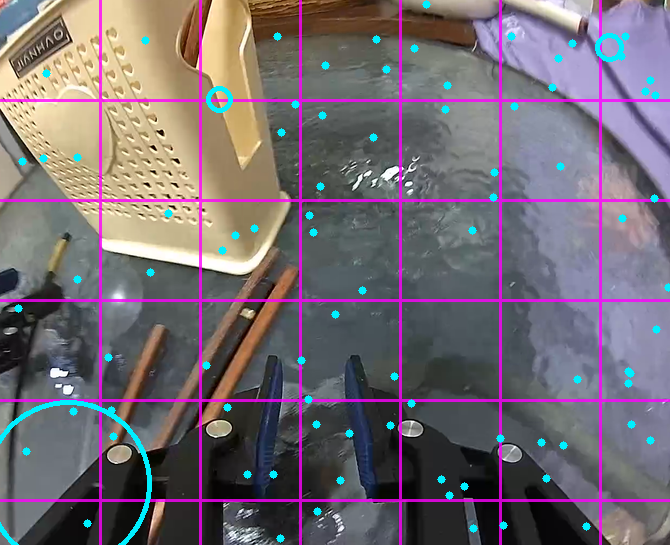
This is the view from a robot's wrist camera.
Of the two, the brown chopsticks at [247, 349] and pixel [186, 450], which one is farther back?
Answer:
the brown chopsticks at [247, 349]
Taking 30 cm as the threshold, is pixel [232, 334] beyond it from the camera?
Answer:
no
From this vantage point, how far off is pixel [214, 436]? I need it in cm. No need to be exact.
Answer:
7 cm
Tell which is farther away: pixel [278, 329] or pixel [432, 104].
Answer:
pixel [432, 104]
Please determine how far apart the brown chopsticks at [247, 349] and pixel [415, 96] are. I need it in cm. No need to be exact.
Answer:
28 cm
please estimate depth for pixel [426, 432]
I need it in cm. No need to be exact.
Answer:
7 cm
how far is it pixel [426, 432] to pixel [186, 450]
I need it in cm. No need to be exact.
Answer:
6 cm
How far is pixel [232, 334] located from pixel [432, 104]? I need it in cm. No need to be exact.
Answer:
26 cm
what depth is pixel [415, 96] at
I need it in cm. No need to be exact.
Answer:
28 cm
